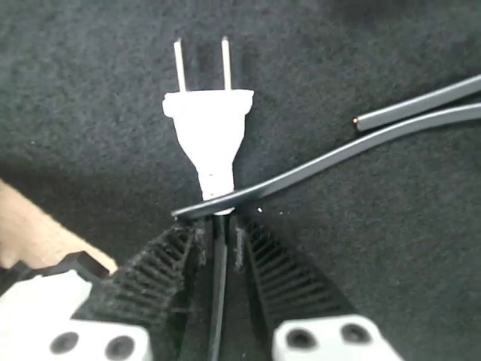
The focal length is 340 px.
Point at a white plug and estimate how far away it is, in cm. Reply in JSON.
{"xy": [209, 116], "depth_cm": 9.9}
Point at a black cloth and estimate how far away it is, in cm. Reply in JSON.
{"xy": [386, 221], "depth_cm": 11.5}
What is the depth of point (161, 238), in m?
0.111
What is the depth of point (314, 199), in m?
0.114
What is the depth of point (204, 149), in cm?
10.3
